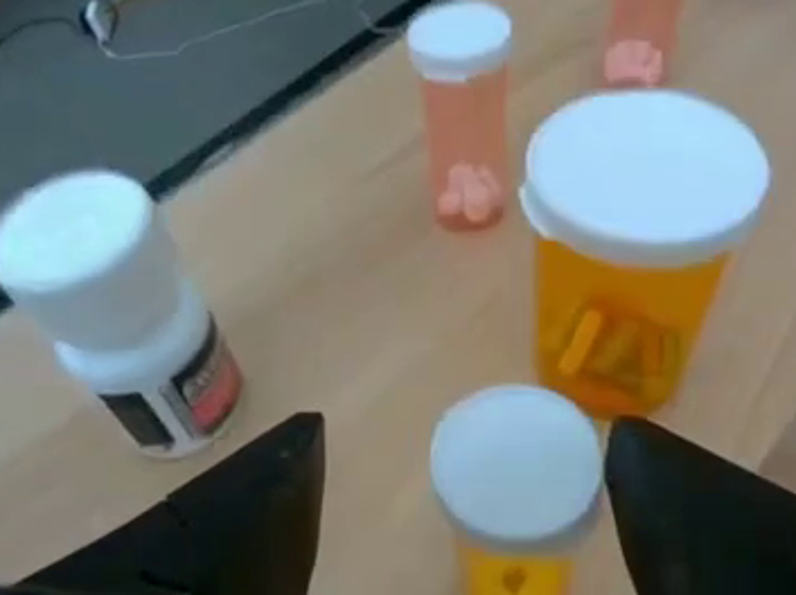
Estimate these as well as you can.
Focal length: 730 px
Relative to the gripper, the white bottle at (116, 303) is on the left.
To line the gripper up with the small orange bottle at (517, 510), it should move 7 millimetres to the right and 5 millimetres down.
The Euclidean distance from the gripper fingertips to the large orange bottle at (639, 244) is 52 millimetres.
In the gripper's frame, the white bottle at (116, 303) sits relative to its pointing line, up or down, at 11 millimetres up.
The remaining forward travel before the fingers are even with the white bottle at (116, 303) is 41 millimetres.
